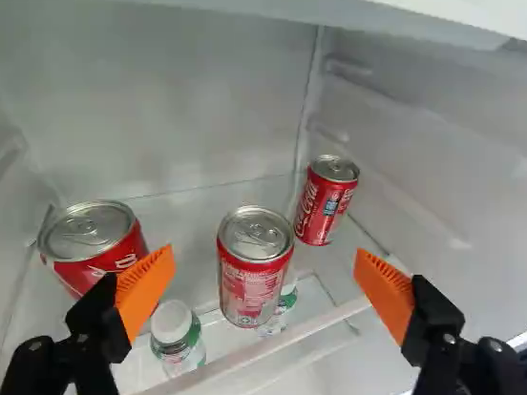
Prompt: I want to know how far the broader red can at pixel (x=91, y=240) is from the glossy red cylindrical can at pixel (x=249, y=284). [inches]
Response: 4.1

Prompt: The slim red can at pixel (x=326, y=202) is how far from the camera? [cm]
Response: 24.5

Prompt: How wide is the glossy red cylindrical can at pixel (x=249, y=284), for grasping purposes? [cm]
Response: 5.0

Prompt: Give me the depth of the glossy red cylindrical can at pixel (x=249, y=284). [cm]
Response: 15.7

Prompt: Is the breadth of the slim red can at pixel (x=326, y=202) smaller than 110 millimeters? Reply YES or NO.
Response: YES

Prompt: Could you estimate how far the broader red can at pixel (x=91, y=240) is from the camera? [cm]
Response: 14.1

